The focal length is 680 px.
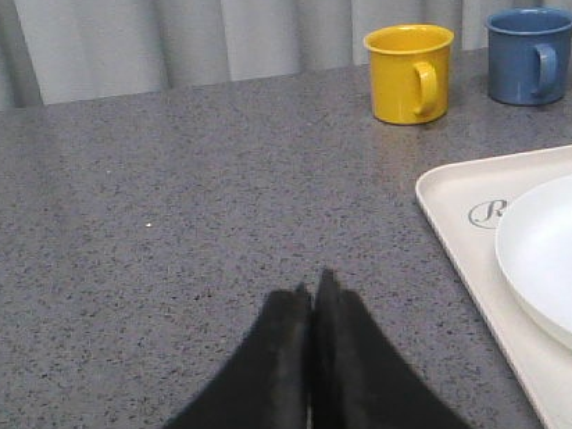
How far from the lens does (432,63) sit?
0.555 metres

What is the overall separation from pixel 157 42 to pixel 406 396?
69.1cm

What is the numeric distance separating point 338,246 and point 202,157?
0.190m

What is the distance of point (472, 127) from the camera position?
57.3 cm

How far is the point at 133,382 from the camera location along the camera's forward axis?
0.354 metres

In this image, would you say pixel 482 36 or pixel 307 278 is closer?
pixel 307 278

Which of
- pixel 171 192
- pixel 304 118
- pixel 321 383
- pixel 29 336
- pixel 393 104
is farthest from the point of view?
pixel 304 118

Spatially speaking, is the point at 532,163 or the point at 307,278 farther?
the point at 532,163

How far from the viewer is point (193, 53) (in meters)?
0.742

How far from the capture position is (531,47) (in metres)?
0.565

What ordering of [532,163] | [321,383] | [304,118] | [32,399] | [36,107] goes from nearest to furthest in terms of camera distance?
[321,383] → [32,399] → [532,163] → [304,118] → [36,107]

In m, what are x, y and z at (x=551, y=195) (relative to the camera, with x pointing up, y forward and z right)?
(0.012, 0.430, 0.170)

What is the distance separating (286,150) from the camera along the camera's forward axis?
57.2 centimetres

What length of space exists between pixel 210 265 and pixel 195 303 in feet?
0.124

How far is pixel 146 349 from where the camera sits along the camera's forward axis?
37.4 cm

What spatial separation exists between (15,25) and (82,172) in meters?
0.238

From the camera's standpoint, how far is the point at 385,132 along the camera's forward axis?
1.906 feet

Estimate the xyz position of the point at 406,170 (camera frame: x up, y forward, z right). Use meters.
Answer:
(0.034, 0.519, 0.093)

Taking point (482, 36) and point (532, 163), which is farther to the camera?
point (482, 36)

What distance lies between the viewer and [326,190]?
1.650ft

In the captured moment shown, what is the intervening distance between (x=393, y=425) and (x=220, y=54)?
2.299 ft

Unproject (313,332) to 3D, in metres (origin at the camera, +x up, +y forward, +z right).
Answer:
(-0.020, 0.115, 0.005)

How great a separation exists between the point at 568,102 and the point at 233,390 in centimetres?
58.5
